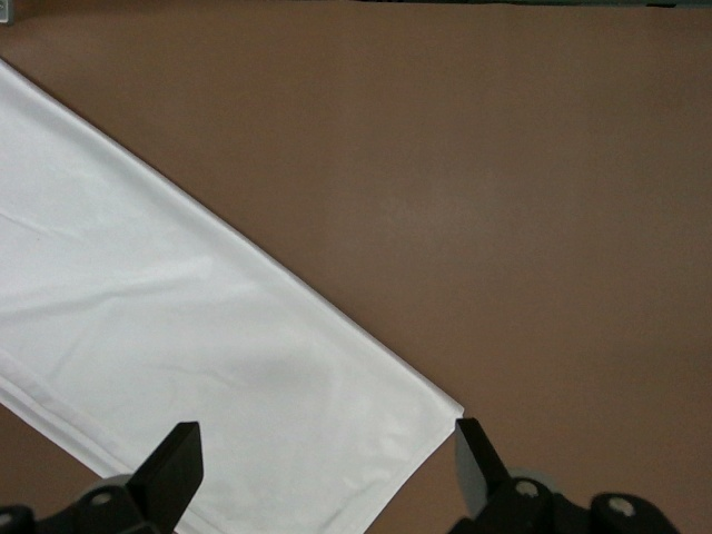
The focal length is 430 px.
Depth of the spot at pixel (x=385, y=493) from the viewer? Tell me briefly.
Depth: 22.3 in.

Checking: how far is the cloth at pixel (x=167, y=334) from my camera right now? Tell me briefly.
Estimated at 22.1 in.

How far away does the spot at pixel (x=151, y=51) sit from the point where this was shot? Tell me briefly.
Approximately 21.8 in.

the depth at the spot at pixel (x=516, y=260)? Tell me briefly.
22.1 in or so.

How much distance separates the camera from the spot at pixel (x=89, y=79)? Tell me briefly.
It's 21.9 in away.

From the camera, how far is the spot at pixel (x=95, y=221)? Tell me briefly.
Around 22.0 in.

